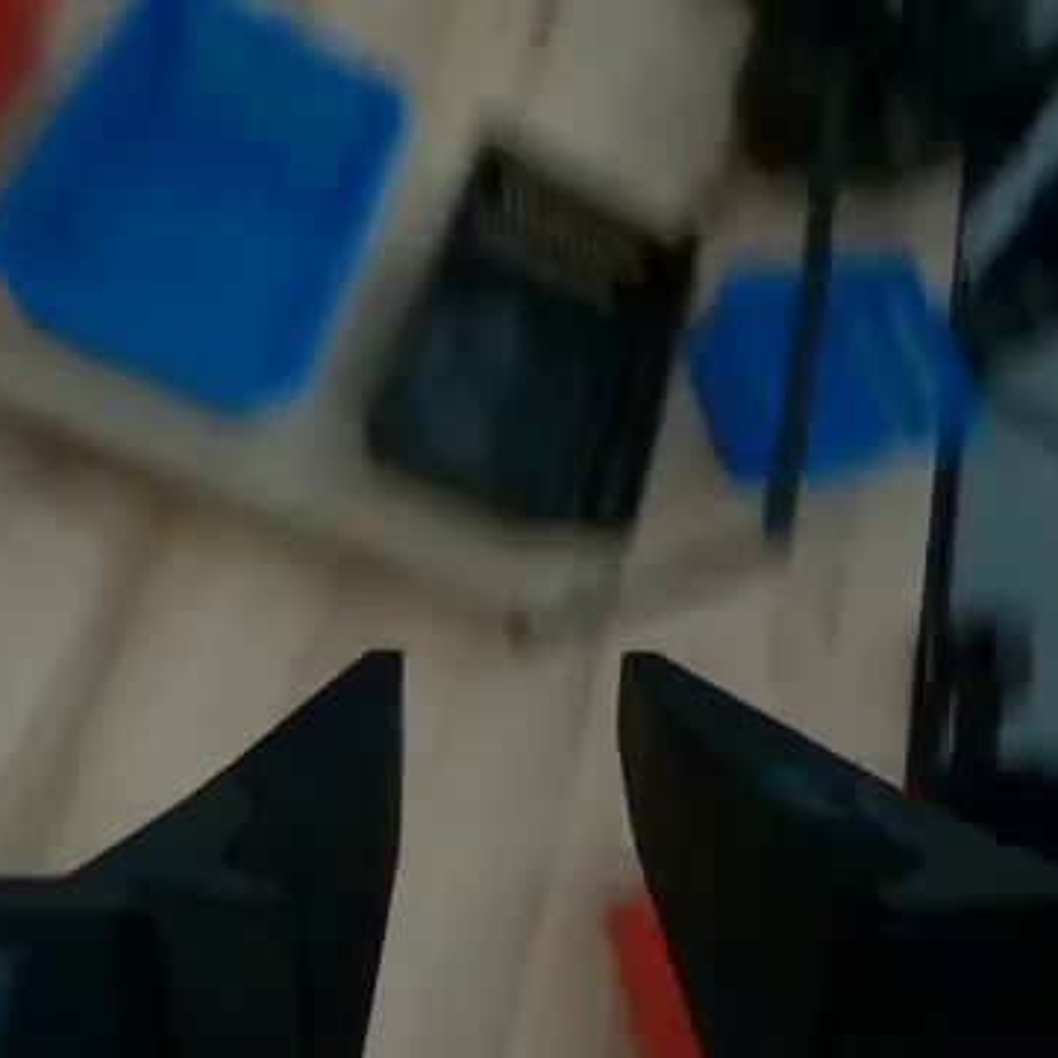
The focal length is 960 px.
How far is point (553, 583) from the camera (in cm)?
41.1
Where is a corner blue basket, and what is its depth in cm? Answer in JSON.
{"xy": [180, 218], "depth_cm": 38.9}
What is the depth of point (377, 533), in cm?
38.8
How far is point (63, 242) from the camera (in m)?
0.362
